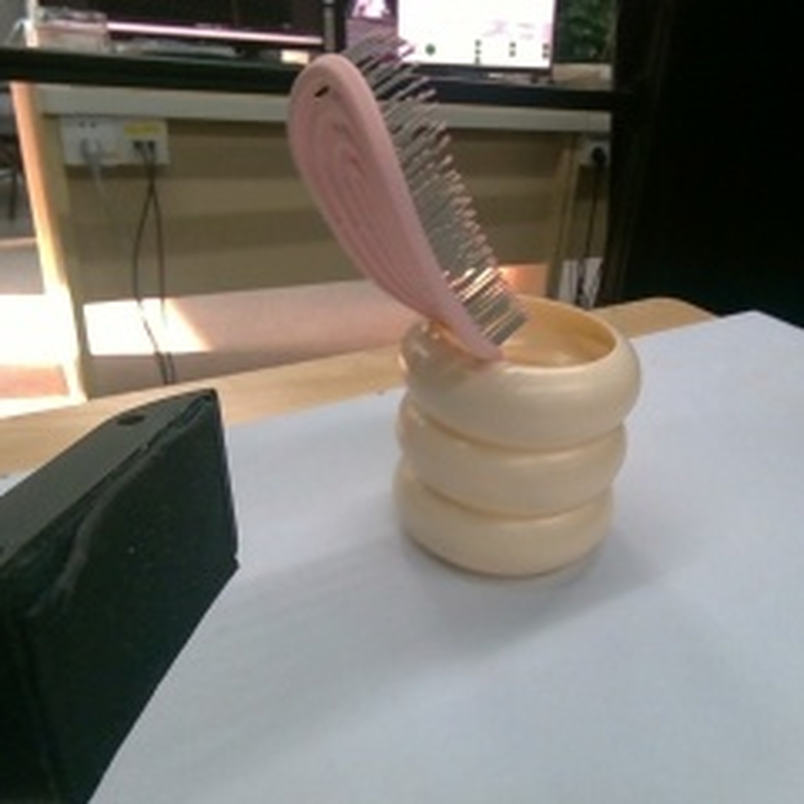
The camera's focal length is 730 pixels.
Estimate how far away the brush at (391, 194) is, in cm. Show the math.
Physical size ≈ 9.1 cm
Edges: (333, 54), (447, 329)
Apparent size = √((447 - 333)² + (329 - 54)²) = 298 px
Depth = focal length × physical size / apparent size = 730 × 9.1 / 298 = 22.3 cm
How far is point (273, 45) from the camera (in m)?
1.704
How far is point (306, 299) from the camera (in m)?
2.427
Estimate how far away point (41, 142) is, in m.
1.292
